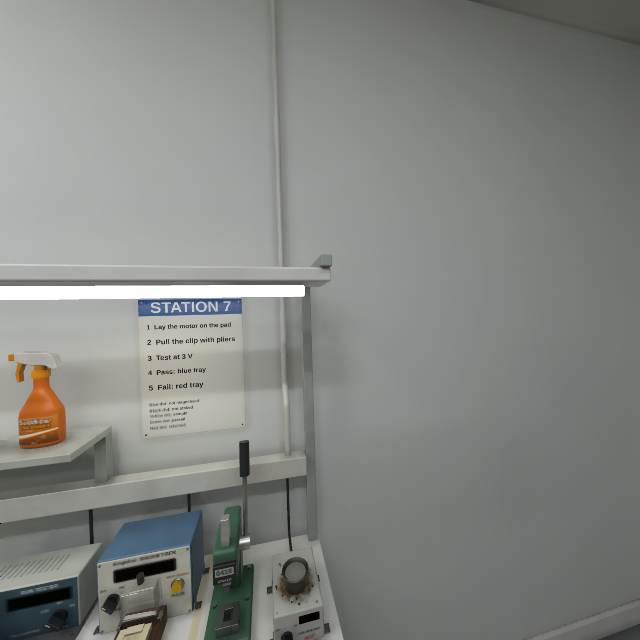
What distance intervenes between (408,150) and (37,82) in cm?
115.0

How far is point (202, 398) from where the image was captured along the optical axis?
81.0 centimetres

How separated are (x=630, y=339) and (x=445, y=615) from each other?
144.2 centimetres

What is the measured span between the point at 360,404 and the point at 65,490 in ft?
2.82

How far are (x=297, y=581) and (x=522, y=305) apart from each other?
47.66 inches

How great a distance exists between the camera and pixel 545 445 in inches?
43.20

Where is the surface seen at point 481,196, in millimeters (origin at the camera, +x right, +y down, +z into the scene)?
(645, -494, 1027)

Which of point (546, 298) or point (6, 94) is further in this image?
point (546, 298)

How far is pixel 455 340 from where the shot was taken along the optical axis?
1004 mm

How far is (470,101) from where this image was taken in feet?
3.33

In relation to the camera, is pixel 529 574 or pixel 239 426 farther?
pixel 529 574

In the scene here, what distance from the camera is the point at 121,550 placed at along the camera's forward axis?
0.61m

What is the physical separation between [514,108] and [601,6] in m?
0.53

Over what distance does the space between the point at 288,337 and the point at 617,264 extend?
1.54m

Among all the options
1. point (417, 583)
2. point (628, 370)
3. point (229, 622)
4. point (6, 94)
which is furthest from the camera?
point (628, 370)

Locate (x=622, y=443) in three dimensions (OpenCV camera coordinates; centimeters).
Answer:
(140.1, 57.2, 119.0)

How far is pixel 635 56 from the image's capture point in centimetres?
120.0

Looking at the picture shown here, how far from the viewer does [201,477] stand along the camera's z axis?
0.73 metres

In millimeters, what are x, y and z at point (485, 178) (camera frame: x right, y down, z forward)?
(664, -567, 1031)

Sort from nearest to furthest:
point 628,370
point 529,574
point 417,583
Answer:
1. point 417,583
2. point 529,574
3. point 628,370

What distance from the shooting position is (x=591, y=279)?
3.766 ft

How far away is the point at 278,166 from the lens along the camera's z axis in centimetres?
84.0

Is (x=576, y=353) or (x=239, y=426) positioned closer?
(x=239, y=426)
